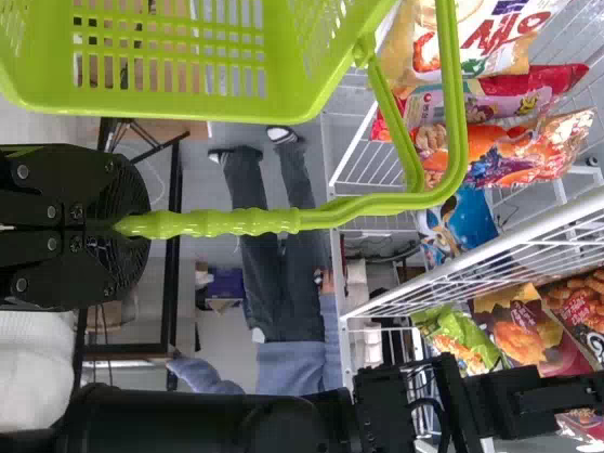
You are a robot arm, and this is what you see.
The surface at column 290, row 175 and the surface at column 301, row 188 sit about 0.1 metres from each other.
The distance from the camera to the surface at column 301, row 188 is 1.8 metres.
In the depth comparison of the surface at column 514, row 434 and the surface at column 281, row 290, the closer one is the surface at column 514, row 434.
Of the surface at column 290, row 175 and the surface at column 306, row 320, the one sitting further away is the surface at column 290, row 175.
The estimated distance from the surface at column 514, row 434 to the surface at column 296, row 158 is 1.5 metres.
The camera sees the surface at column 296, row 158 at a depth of 1.8 metres.
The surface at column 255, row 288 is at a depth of 1.6 metres.
